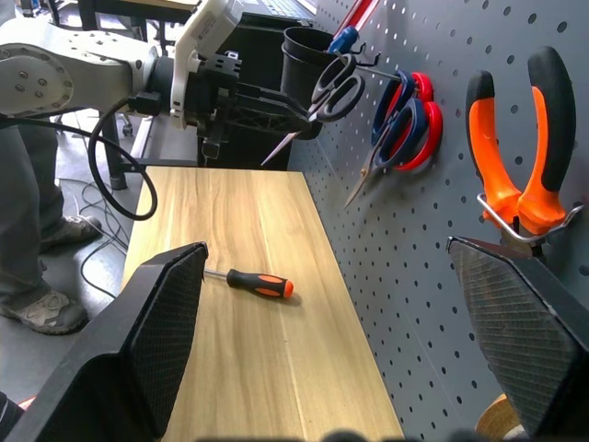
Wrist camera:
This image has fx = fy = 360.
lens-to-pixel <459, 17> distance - 0.28 m
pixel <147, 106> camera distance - 0.29 m
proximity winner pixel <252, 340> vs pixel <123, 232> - pixel <252, 340>
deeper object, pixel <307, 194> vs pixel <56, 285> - pixel <56, 285>
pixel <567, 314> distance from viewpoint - 0.06 m
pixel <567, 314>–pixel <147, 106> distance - 0.30 m
